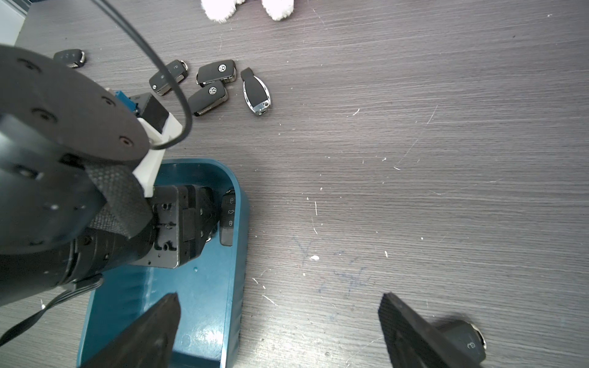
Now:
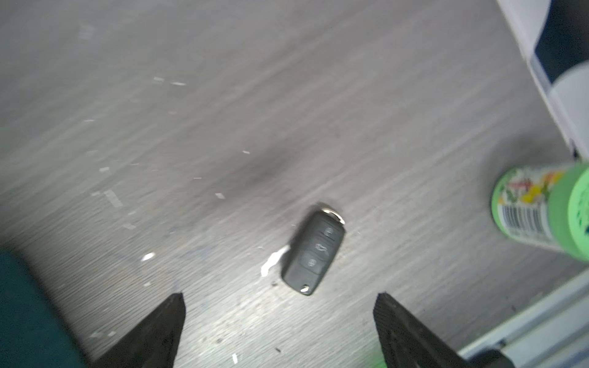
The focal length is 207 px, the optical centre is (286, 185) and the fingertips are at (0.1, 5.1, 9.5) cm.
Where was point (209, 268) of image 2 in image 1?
[350, 296]
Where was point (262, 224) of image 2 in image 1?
[408, 296]
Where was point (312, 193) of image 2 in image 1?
[462, 303]
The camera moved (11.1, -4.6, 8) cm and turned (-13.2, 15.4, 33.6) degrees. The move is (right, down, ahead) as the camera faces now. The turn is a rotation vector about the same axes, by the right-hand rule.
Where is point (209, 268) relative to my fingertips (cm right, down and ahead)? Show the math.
Same point in image 1: (350, 296)
Lens distortion: small
Without the rotation = (350, 296) rotated by (13.2, -15.4, -33.6) degrees = (324, 207)
Shift in x = 324 − 209 = 115 px
Pixels from centre = 324 − 286 = 38 px
Depth = (focal length × move right − pixels from centre × move ahead) / shift = (207 × 11.1 − 38 × 8) / 115 = (2297.7 − 304) / 115 = 1993.7 / 115 = 17.3 cm
Right of the camera ≈ -6.5 cm
Down from the camera ≈ 6.5 cm
From the fingertips = (right, down, depth) − fingertips = (-6.5, 6.5, 17.3) − (0.1, 5.1, 9.5) = (-6.6, 1.4, 7.8) cm
Would closing now pinch that exact spot? no
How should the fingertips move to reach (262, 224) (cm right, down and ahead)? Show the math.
Same point in image 1: (408, 296)
Lens distortion: small
Without the rotation = (408, 296) rotated by (13.2, -15.4, -33.6) degrees = (360, 178)
Shift in x = 360 − 262 = 98 px
Pixels from centre = 360 − 286 = 74 px
Depth = (focal length × move right − pixels from centre × move ahead) / shift = (207 × 11.1 − 74 × 8) / 98 = (2297.7 − 592) / 98 = 1705.7 / 98 = 17.4 cm
Right of the camera ≈ -2.0 cm
Down from the camera ≈ 3.1 cm
From the fingertips = (right, down, depth) − fingertips = (-2.0, 3.1, 17.4) − (0.1, 5.1, 9.5) = (-2.1, -2.0, 7.9) cm
Would closing now pinch that exact spot? no
